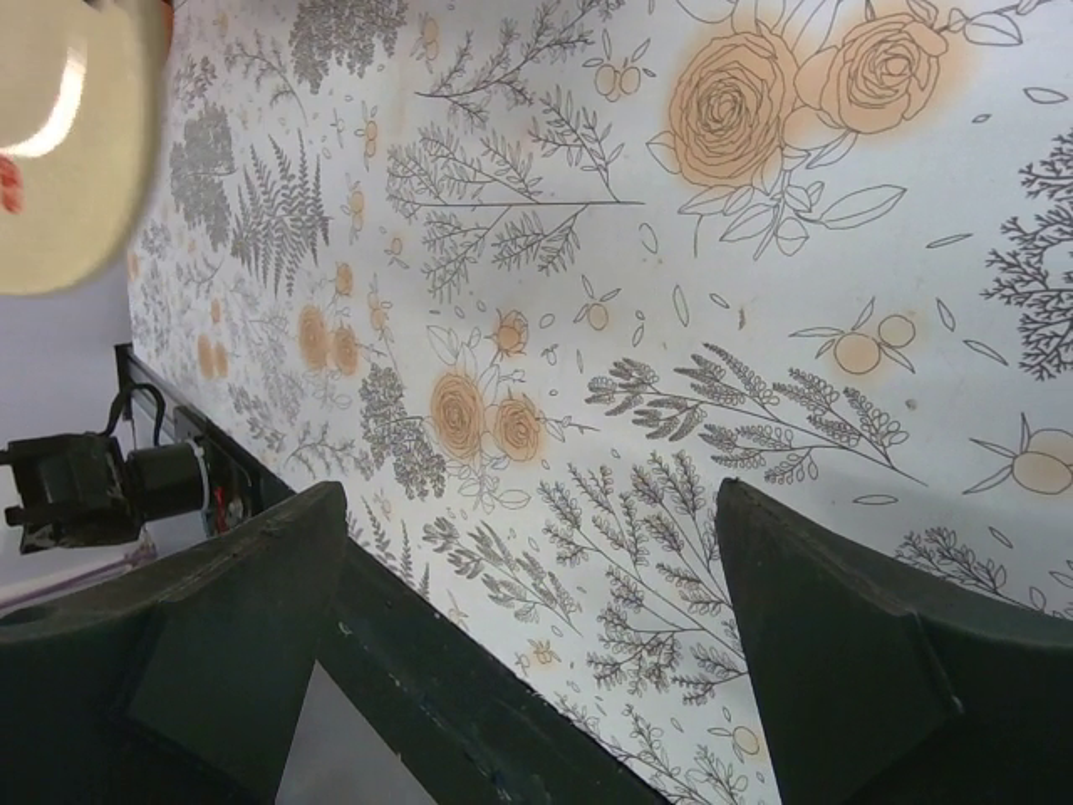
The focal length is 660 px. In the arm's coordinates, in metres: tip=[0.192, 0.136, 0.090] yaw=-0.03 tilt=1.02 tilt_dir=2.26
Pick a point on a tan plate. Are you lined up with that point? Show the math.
Tan plate: pixel (79, 62)
Where the gripper would land if lowered vertically: (721, 442)
Gap right in the image ≈ -0.040 m
Gap up in the image ≈ 0.085 m
Image right, in the arm's axes = (cos(yaw), sin(yaw)) = (cos(-0.03), sin(-0.03)) = (1.000, -0.030)
Image up, in the arm's axes = (-sin(yaw), cos(yaw)) = (0.030, 1.000)
Move = gap right × image right + gap up × image up = -0.040 × (1.000, -0.030) + 0.085 × (0.030, 1.000) = (-0.037, 0.086) m
Goal = tip + move = (0.192, 0.136) + (-0.037, 0.086) = (0.155, 0.222) m
Length of the move = √((-0.037)² + 0.086²) = 0.094 m
Lined up (within 0.02 m)? 0.094 ≥ 0.02, so no
